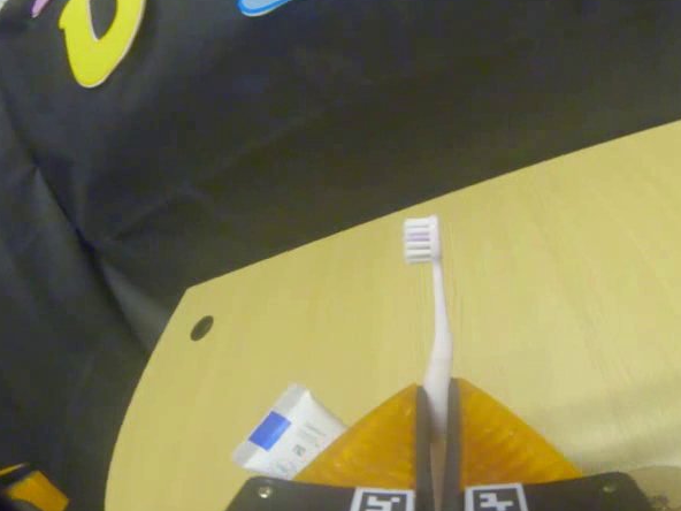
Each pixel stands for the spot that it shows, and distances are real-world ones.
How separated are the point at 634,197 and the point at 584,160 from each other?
0.106m

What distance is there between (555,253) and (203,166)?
446mm

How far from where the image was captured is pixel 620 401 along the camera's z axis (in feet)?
0.557

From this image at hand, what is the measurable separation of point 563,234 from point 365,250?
0.768ft

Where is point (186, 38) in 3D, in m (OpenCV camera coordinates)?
(-0.199, -0.283, 0.352)

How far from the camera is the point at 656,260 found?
8.79 inches

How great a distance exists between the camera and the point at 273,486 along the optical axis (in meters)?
0.075

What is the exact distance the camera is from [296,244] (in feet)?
1.872

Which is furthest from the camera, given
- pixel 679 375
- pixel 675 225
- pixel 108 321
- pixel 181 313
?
pixel 108 321

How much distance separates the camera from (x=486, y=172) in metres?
0.449

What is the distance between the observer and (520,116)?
1.274 feet

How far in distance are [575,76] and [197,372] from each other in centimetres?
62.2

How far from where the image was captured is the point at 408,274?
1.263 ft

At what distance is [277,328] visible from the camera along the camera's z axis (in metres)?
0.428

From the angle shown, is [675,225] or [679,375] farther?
[675,225]

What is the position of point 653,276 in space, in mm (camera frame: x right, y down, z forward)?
(235, 17, 216)

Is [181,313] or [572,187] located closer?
[572,187]

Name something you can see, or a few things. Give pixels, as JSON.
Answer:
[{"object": "brush", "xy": [440, 367]}]
